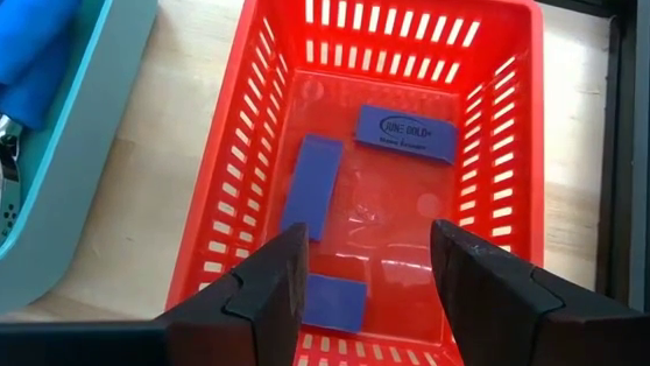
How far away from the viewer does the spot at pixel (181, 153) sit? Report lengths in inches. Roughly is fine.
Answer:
Around 7 in.
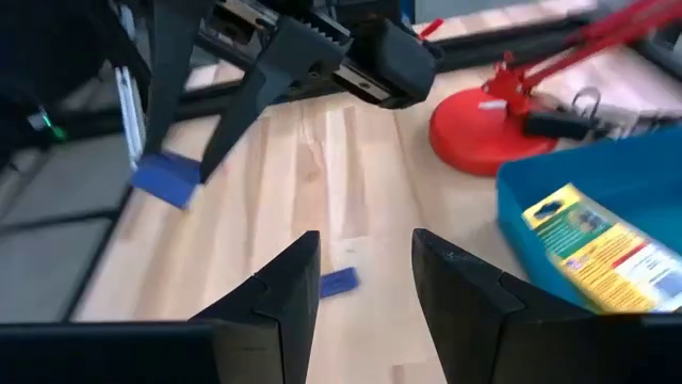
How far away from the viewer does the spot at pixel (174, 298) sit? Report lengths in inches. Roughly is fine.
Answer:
Around 14 in.
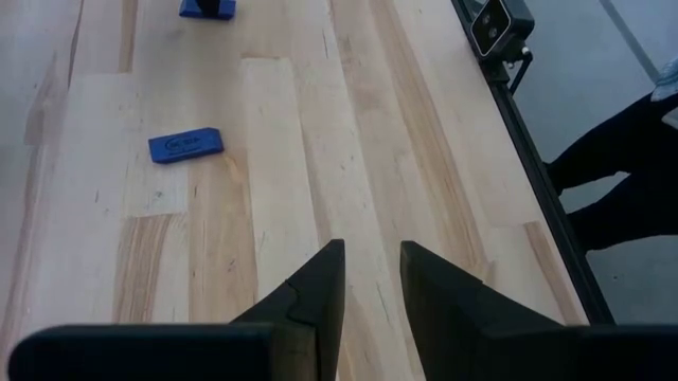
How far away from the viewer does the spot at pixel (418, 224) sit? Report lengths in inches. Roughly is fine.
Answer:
Around 10 in.
